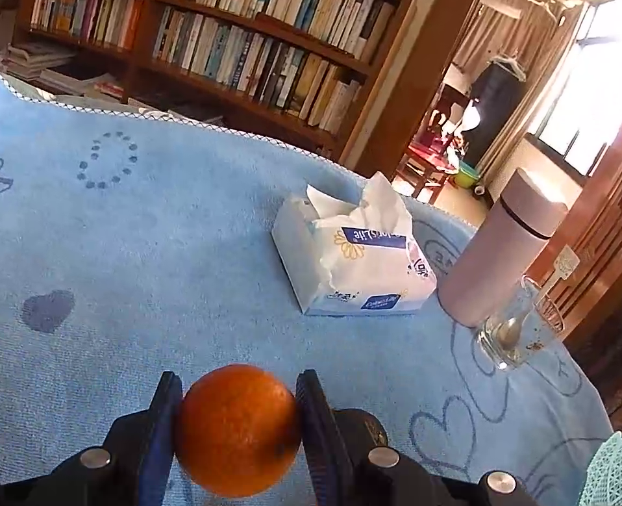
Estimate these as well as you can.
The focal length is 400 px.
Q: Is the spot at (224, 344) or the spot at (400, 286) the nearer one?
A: spot at (224, 344)
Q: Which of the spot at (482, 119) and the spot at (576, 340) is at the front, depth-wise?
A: spot at (576, 340)
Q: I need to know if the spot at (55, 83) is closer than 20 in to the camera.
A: no
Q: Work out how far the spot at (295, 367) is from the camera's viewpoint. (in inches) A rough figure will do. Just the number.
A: 10
